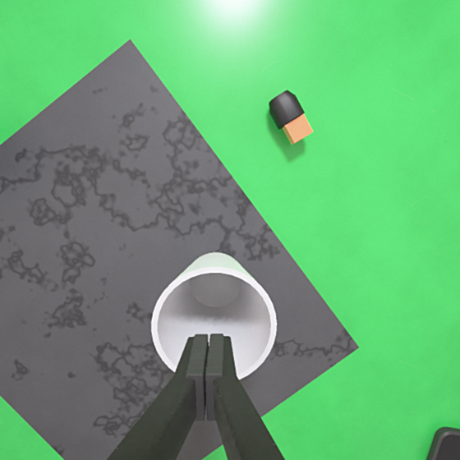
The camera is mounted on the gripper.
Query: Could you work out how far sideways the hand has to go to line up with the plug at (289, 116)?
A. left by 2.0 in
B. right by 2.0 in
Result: B
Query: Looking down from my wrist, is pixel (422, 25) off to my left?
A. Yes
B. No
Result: B
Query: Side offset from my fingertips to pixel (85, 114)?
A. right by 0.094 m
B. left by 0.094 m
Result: B
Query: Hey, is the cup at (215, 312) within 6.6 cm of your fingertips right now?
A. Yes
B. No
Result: B
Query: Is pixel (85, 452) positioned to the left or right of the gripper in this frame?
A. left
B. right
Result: A
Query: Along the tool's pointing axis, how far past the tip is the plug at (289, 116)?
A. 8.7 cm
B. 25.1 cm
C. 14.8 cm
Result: A
